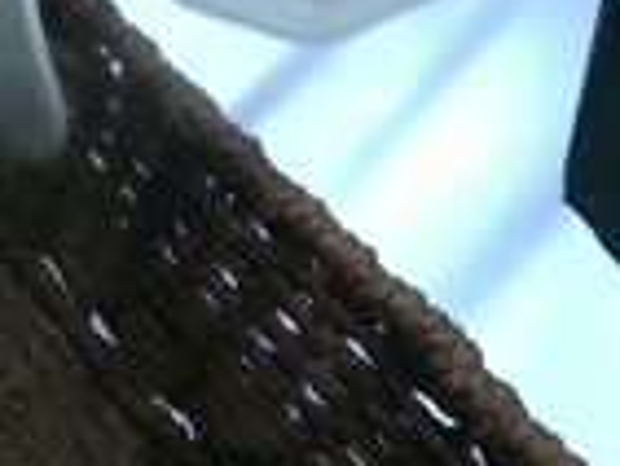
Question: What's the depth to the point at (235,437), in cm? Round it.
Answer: It's 24 centimetres away.

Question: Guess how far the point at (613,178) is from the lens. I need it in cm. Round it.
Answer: Maybe 10 centimetres.

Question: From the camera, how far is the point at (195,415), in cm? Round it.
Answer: It's about 25 centimetres away.

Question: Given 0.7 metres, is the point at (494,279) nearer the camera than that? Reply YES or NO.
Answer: YES

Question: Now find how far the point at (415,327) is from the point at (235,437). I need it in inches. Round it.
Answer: It's about 3 inches.

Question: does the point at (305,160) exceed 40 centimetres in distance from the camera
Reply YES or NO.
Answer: NO

